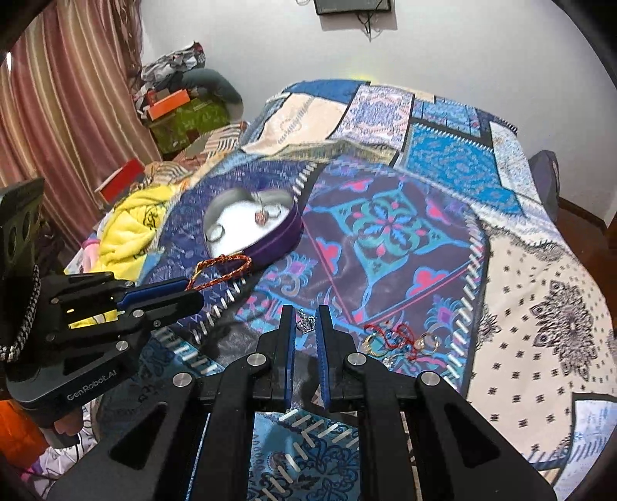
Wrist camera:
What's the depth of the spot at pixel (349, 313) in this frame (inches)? 7.4 inches
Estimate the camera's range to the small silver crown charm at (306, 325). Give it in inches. 7.3 inches
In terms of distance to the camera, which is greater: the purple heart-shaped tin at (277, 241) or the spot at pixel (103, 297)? the purple heart-shaped tin at (277, 241)
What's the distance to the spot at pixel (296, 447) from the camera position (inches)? 4.5 inches
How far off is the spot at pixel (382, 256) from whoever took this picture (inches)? 7.8 inches
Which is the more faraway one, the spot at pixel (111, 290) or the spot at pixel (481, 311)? the spot at pixel (481, 311)
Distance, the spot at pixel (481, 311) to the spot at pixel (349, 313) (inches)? 4.7 inches
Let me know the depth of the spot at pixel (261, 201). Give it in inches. 9.8 inches
